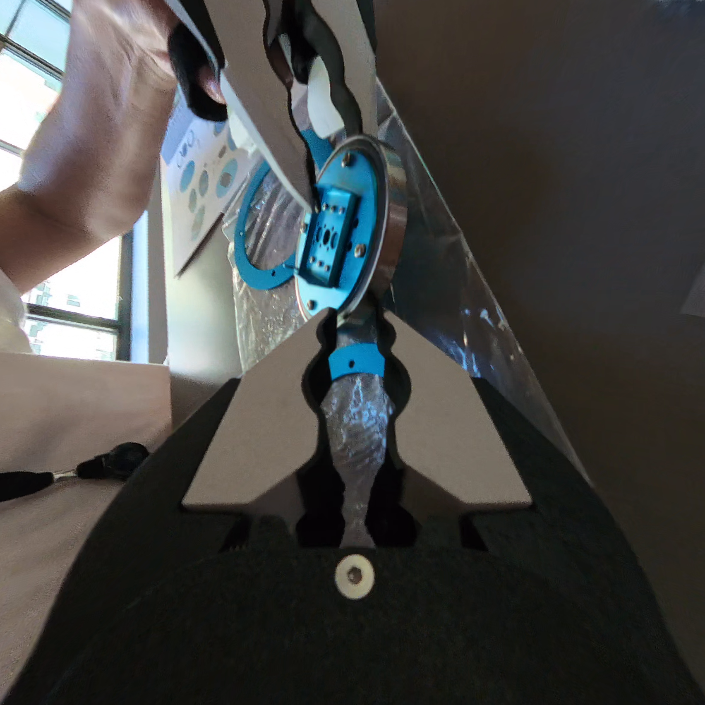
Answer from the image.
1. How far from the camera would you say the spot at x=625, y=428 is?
9.7 cm
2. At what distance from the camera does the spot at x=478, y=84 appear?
15.2 cm
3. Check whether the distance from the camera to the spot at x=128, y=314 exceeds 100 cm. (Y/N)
Y
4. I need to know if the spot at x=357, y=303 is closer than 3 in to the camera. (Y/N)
N
